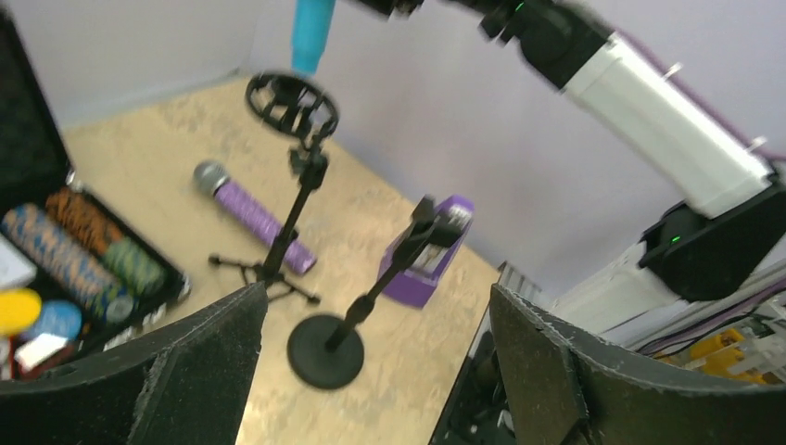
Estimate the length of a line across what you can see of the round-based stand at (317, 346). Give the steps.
Actual size ~ 10.5 cm
Edges: (295, 328), (355, 377)
Apparent size = sqrt((355 - 295)**2 + (377 - 328)**2) = 77 px
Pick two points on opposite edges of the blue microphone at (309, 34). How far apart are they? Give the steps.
Actual size ~ 2.9 cm
Edges: (293, 31), (326, 38)
Apparent size = sqrt((326 - 293)**2 + (38 - 31)**2) = 34 px
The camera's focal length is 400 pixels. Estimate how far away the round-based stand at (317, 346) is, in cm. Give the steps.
Depth = focal length * actual size / apparent size = 400 * 10.5 / 77 = 54.5 cm
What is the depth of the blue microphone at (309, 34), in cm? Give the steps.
Depth = focal length * actual size / apparent size = 400 * 2.9 / 34 = 34.1 cm
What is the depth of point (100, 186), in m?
0.561
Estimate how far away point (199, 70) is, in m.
0.792
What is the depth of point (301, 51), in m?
0.352
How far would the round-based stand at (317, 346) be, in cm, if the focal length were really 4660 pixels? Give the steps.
Depth = focal length * actual size / apparent size = 4660 * 10.5 / 77 = 635.5 cm
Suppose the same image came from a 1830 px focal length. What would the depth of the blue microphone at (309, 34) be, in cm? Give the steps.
Depth = focal length * actual size / apparent size = 1830 * 2.9 / 34 = 156.1 cm
